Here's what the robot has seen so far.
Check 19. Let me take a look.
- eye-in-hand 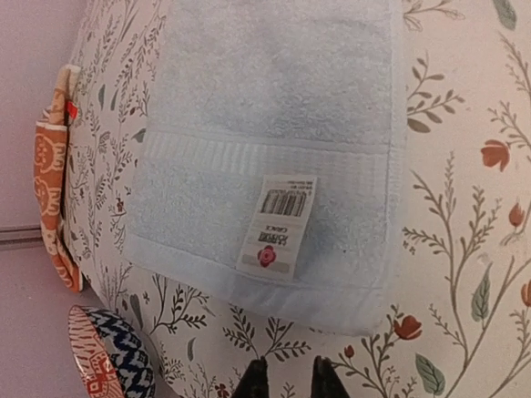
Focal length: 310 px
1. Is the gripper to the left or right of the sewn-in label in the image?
right
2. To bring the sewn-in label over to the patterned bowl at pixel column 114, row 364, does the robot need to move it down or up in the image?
down
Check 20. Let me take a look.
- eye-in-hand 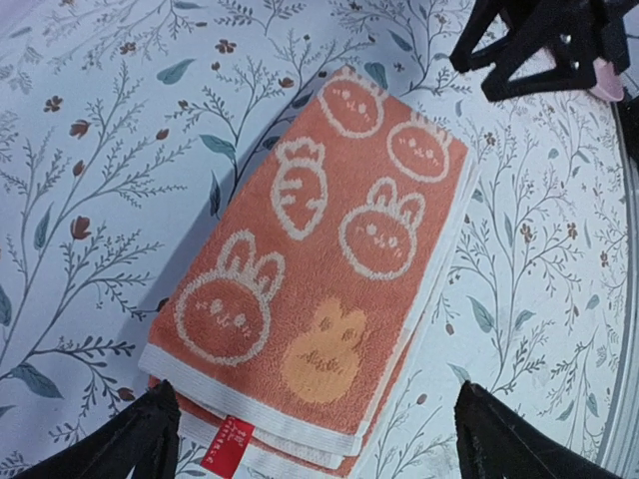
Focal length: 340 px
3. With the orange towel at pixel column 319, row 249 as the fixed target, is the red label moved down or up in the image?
up
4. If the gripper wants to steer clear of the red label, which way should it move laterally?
right
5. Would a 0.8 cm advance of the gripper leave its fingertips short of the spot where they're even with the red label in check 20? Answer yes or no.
Yes
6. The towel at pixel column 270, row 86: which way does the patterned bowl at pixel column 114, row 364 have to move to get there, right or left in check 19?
right
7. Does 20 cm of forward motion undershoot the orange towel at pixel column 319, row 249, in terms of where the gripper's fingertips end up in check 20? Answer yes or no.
No
